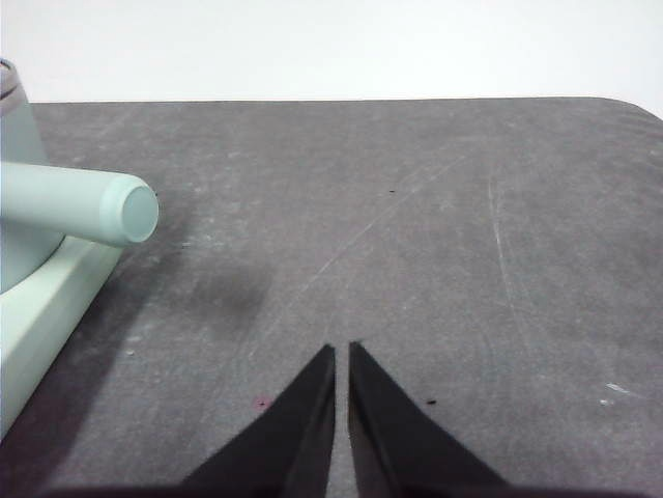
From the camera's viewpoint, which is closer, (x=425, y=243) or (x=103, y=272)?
(x=103, y=272)

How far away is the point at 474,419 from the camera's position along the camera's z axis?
23.9cm

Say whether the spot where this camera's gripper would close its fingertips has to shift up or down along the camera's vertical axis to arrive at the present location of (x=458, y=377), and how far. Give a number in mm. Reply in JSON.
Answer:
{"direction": "down", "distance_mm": 43}

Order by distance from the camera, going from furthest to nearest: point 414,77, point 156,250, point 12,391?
1. point 414,77
2. point 156,250
3. point 12,391

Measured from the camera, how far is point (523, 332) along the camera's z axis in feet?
0.95

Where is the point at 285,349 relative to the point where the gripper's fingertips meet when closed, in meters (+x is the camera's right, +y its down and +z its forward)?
(-0.034, 0.031, 0.157)

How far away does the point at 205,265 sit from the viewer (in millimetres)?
350

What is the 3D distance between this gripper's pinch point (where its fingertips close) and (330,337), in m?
0.17

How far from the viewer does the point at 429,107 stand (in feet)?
2.15

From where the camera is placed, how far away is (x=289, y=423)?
0.269ft

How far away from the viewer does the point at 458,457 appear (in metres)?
0.07

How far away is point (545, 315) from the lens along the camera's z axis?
302 mm

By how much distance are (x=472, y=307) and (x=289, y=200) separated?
7.87 inches

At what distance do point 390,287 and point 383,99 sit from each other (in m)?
0.43

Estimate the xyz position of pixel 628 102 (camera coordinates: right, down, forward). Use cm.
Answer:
(41.7, -21.0, 67.8)

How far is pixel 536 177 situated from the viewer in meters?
0.47

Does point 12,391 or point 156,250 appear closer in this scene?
point 12,391

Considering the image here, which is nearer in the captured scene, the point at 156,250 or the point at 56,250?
the point at 56,250

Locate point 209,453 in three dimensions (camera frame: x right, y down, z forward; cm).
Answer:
(-6.2, 9.9, 22.5)

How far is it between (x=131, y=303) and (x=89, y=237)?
12.9 centimetres

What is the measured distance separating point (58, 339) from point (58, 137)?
40.7cm

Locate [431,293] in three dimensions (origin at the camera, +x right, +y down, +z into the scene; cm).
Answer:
(6.3, 3.1, 32.2)

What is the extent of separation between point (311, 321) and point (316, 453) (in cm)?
21.3

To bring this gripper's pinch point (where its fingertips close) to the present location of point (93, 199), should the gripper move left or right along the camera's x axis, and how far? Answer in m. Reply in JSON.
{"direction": "left", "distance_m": 0.100}

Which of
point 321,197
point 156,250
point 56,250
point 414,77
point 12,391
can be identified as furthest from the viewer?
point 414,77

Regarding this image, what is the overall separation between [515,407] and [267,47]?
1.851 ft

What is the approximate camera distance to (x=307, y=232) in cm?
38.7
